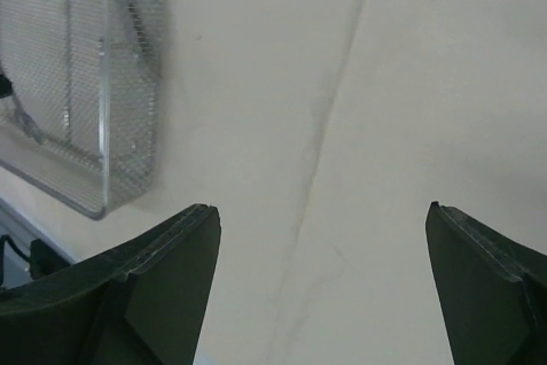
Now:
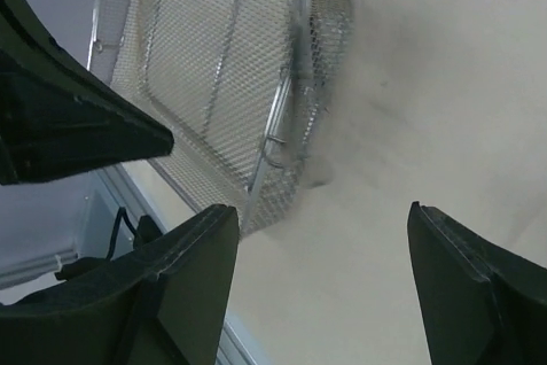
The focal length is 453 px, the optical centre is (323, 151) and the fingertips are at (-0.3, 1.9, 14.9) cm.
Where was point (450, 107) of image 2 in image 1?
[251, 40]
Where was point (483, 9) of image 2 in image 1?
out of view
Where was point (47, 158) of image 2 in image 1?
out of view
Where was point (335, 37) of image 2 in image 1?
[151, 10]
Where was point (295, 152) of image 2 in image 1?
[143, 122]
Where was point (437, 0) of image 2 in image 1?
out of view
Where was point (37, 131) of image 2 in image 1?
out of view
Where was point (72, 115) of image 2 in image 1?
out of view
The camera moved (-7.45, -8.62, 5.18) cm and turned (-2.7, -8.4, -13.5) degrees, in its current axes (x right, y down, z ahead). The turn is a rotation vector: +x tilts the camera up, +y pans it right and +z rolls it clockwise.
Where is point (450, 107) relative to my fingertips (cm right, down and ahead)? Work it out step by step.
Match in image 1: (251, 40)
Lens distortion: small
With the camera's turn undone = (251, 40) rotated by (2.7, 8.4, 13.5) degrees = (347, 12)
Disparity in x = 347 - 450 = -103 px
Pixels from centre = 347 - 323 = 24 px
Depth = (focal length · move right - pixels from centre · move ahead) / disparity = (453 · (-7.45) - 24 · 5.18) / (-103) = (-3374.85 - 124.32) / (-103) = -3499.17 / (-103) = 34.0 cm
Right of the camera = (x - centre x) · depth / focal length = (450 - 323) · 34.0 / 453 = 9.5 cm
Down from the camera = (y - centre y) · depth / focal length = (107 - 151) · 34.0 / 453 = -3.3 cm
From the fingertips = (right, down, depth) - fingertips = (9.5, -3.3, 34.0) - (-0.3, 1.9, 14.9) = (9.8, -5.2, 19.1) cm
Is that point where the fingertips would close? no
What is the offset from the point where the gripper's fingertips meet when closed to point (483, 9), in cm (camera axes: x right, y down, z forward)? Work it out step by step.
Match in image 1: out of view, so can't triangulate
Estimated depth ≈ 31.1 cm
Right of the camera = (x - centre x) · depth / focal length = (483 - 323) · 31.1 / 453 = 11.0 cm
Down from the camera = (y - centre y) · depth / focal length = (9 - 151) · 31.1 / 453 = -9.7 cm
From the fingertips = (right, down, depth) - fingertips = (11.0, -9.7, 31.1) - (-0.3, 1.9, 14.9) = (11.3, -11.6, 16.2) cm
Is that point where the fingertips would close? no
